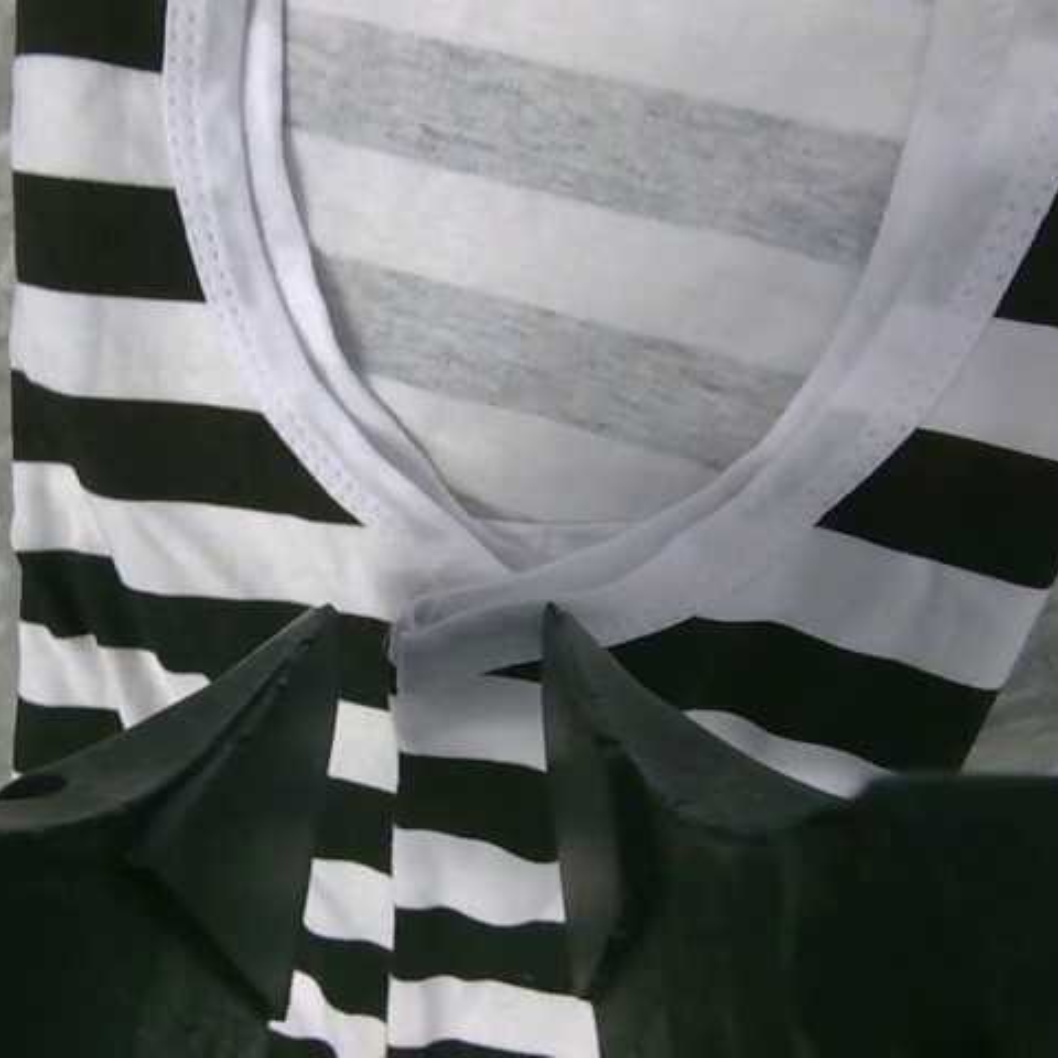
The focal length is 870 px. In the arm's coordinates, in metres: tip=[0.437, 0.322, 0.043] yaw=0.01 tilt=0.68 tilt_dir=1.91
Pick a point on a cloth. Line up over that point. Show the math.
Cloth: pixel (627, 331)
Where the gripper would land: (445, 621)
Offset right in the image ≈ 0.029 m
Offset up in the image ≈ 0.051 m
Image right, in the arm's axes = (cos(yaw), sin(yaw)) = (cos(0.01), sin(0.01)) = (1.000, 0.010)
Image up, in the arm's axes = (-sin(yaw), cos(yaw)) = (-0.010, 1.000)
Move = offset right × image right + offset up × image up = 0.029 × (1.000, 0.010) + 0.051 × (-0.010, 1.000) = (0.028, 0.051) m
Goal = tip + move = (0.437, 0.322) + (0.028, 0.051) = (0.465, 0.373) m
Distance to move = √(0.028² + 0.051²) = 0.058 m
Already lined up (within 0.02 m)? 0.058 ≥ 0.02, so no
